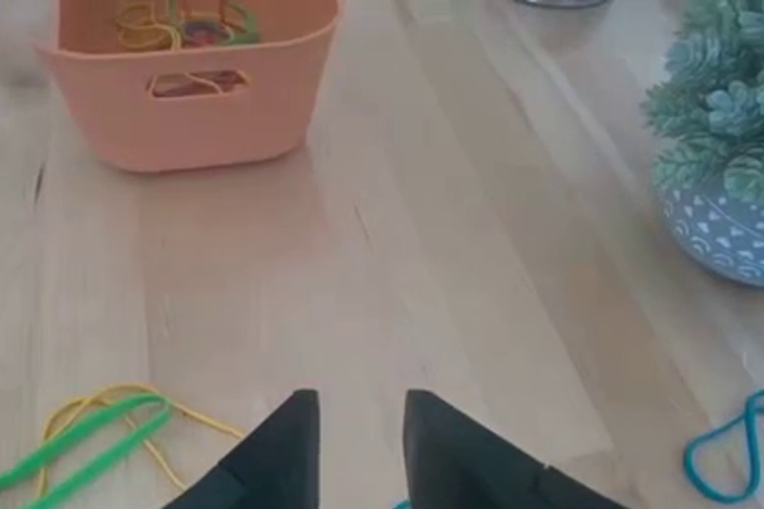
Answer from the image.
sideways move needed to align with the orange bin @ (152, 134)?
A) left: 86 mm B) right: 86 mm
A
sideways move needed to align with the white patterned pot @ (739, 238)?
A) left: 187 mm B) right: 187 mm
B
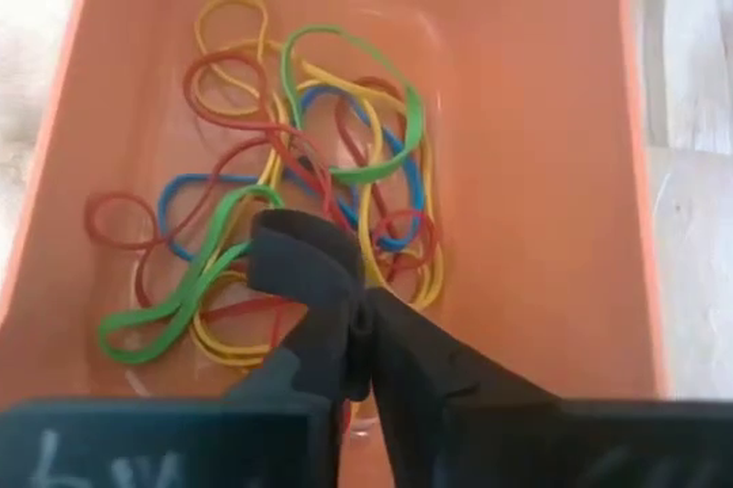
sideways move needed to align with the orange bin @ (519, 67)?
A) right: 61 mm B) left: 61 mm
A
